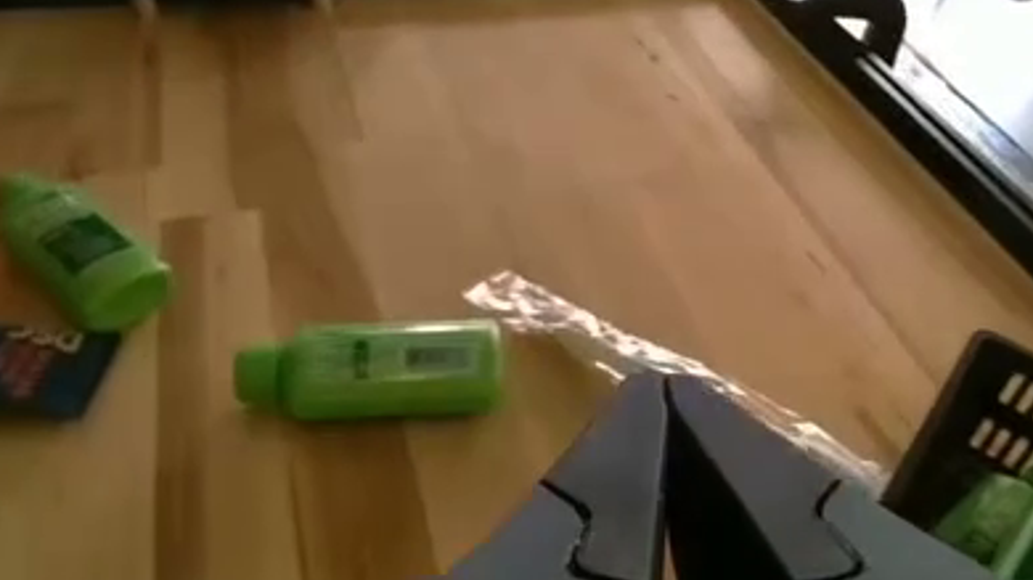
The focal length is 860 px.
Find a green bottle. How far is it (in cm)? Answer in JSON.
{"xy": [101, 271], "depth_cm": 33.5}
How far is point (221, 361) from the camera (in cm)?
33.9
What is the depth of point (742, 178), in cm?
47.0
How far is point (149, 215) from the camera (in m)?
0.395
